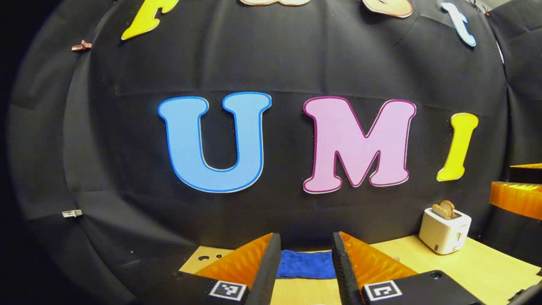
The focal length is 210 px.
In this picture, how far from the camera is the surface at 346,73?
47.1 centimeters
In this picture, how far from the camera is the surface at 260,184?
54.9 centimeters
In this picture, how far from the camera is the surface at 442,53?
39.5 centimeters
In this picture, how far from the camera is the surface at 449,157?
47.6 centimeters
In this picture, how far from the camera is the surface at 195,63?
48.2 centimeters
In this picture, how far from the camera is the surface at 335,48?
46.2 centimeters
